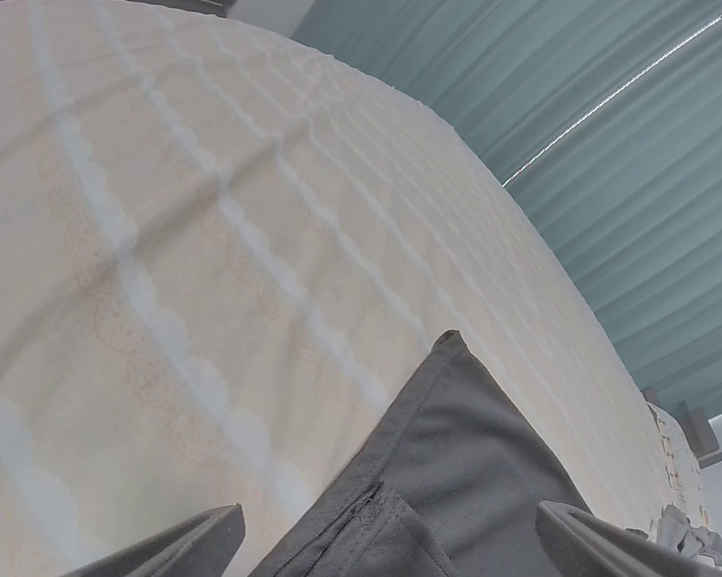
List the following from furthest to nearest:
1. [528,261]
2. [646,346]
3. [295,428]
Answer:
[646,346]
[528,261]
[295,428]

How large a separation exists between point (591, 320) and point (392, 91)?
3.054 ft

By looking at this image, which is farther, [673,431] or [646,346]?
[646,346]

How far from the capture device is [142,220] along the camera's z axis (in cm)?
15.2

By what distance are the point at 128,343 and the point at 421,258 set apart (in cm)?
25.8

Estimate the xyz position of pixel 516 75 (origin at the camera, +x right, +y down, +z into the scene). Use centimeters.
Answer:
(66.9, -100.3, 125.6)

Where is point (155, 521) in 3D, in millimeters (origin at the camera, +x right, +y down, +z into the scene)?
(-75, 77, 82)

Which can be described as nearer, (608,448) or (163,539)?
(163,539)

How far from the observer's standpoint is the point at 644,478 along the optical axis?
0.46m

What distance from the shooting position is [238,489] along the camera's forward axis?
0.349 ft

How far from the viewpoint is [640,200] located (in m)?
1.11

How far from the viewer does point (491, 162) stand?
1.43 m

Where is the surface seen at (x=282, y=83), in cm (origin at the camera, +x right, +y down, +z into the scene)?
(-10.2, -26.8, 38.8)

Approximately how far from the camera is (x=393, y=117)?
2.065 ft

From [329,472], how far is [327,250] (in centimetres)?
15.1

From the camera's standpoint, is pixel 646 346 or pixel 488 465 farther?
pixel 646 346

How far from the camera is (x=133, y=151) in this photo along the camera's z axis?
175 millimetres

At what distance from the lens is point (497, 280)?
16.96 inches

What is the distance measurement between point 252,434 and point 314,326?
0.07 metres

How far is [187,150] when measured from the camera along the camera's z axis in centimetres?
20.4

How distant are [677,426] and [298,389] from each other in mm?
1665

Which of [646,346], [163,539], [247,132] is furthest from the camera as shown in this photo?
[646,346]

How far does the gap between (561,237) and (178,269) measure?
5.211 feet
